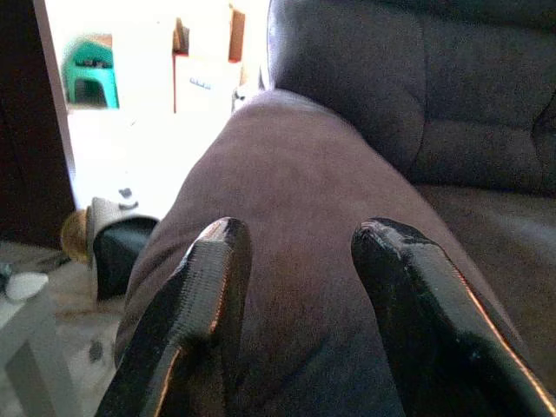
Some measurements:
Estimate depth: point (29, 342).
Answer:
17.9 inches.
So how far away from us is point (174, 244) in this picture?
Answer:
7.8 inches.
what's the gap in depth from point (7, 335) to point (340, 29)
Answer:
8.2 inches.
